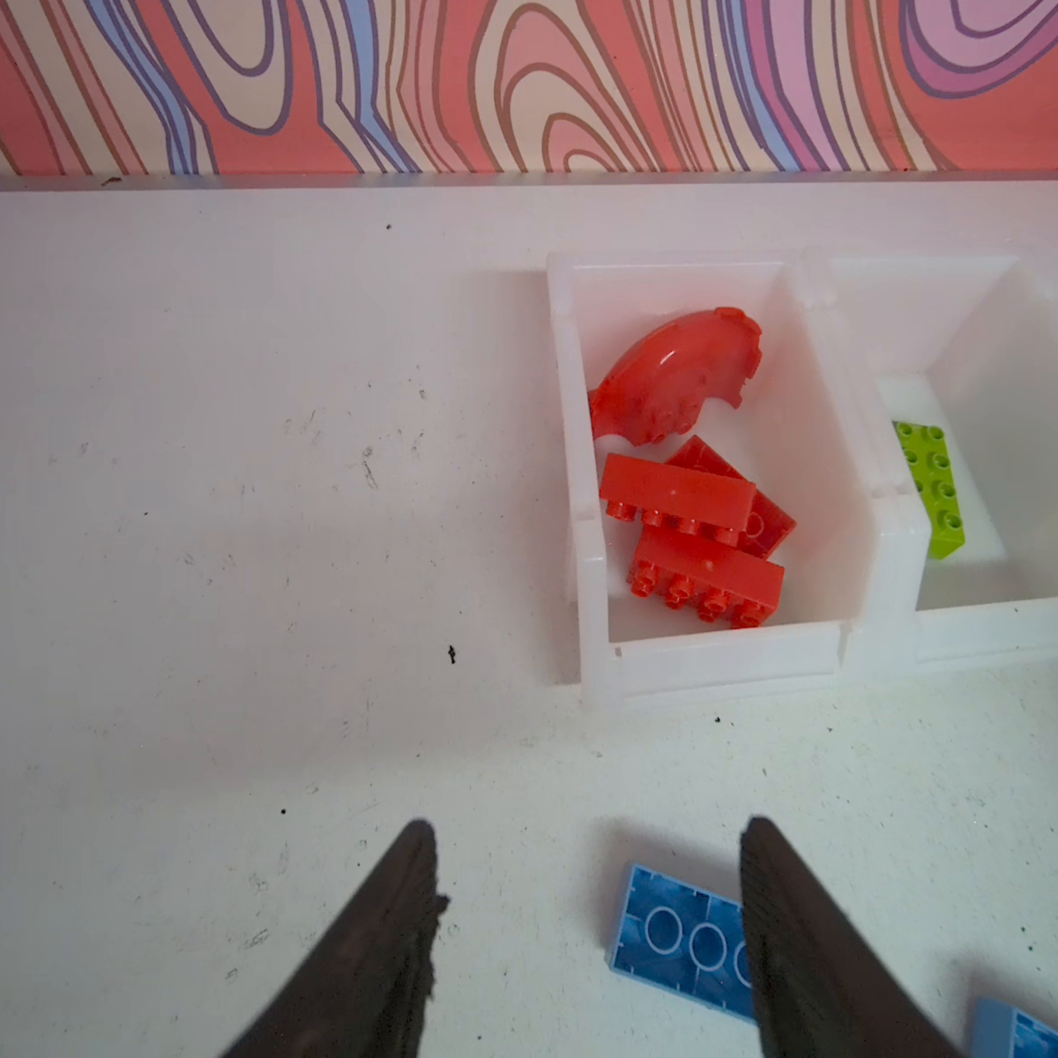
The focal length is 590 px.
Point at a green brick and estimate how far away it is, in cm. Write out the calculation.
Position in the image: (921, 438)
Opposite edges: (918, 424), (952, 552)
Size in pixels = √((952 − 918)² + (552 − 424)²) = 132 px
Physical size ≈ 6.6 cm
Distance from the camera = focal length × physical size ÷ size in pixels = 590 × 6.6 ÷ 132 = 29.5 cm
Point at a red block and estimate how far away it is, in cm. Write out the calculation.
Position in the image: (686, 567)
Opposite edges: (634, 555), (778, 603)
Size in pixels = √((778 − 634)² + (603 − 555)²) = 152 px
Physical size ≈ 6.4 cm
Distance from the camera = focal length × physical size ÷ size in pixels = 590 × 6.4 ÷ 152 = 24.8 cm
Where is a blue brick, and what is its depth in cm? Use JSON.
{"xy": [681, 949], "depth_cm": 20.7}
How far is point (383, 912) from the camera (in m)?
0.07
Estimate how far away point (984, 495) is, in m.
0.32
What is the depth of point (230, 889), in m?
0.22
